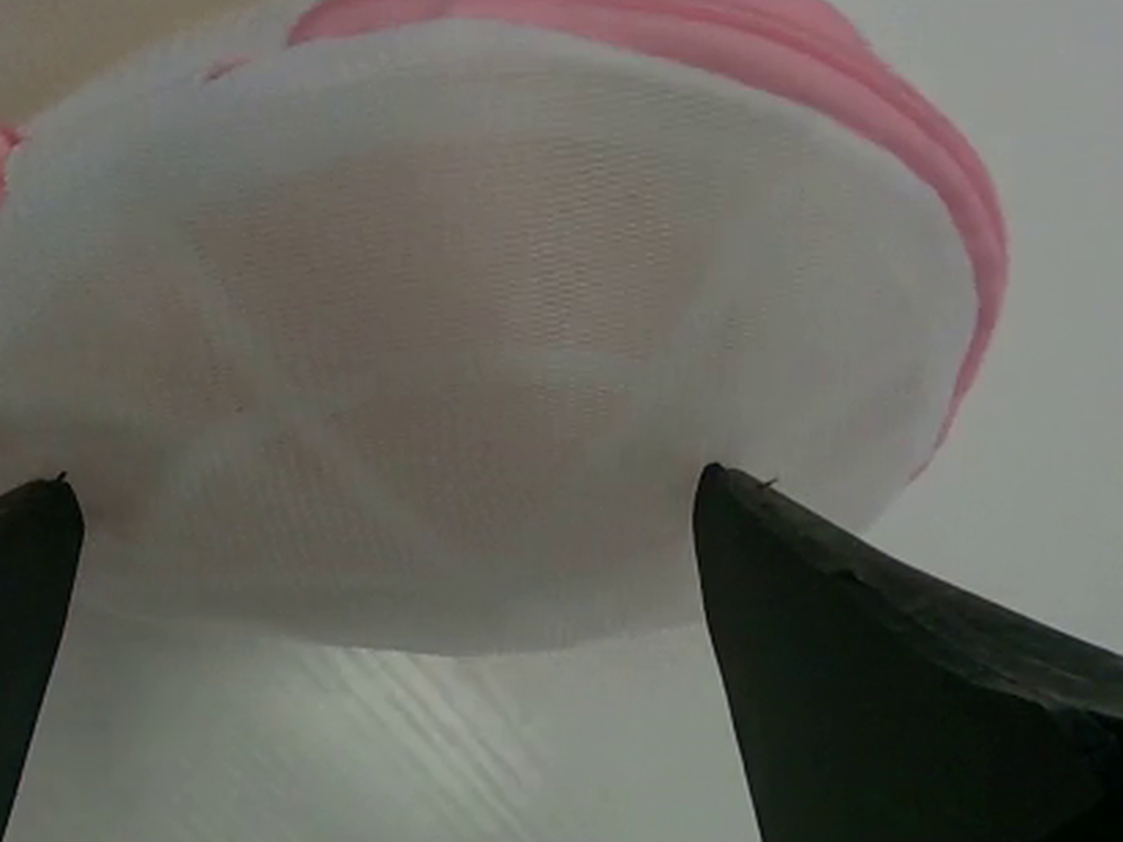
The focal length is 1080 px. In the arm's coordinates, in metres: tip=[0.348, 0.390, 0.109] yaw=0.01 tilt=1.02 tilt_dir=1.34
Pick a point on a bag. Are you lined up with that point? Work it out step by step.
Bag: at (418, 295)
Spot straight below the gripper: (384, 498)
Offset right in the image ≈ -0.005 m (measured parallel to the ground, though from here the point appears right of the landing spot)
Offset up in the image ≈ 0.024 m
Image right, in the arm's axes = (cos(yaw), sin(yaw)) = (cos(0.01), sin(0.01)) = (1.000, 0.010)
Image up, in the arm's axes = (-sin(yaw), cos(yaw)) = (-0.010, 1.000)
Move = offset right · image right + offset up · image up = -0.005 · (1.000, 0.010) + 0.024 · (-0.010, 1.000) = (-0.005, 0.024) m
Target = tip + move = (0.348, 0.390) + (-0.005, 0.024) = (0.343, 0.414) m
Length of the move = √((-0.005)² + 0.024²) = 0.025 m
Lined up (within 0.02 m)? 0.025 ≥ 0.02, so no
